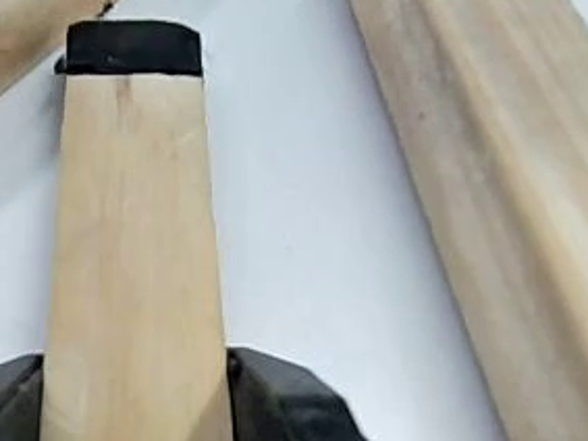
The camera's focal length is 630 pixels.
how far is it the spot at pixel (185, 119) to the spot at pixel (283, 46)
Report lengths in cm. 5.8
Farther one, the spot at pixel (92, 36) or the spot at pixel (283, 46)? spot at pixel (283, 46)
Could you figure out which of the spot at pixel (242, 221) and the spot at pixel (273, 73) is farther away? spot at pixel (273, 73)
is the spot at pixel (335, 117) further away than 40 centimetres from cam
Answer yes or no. No
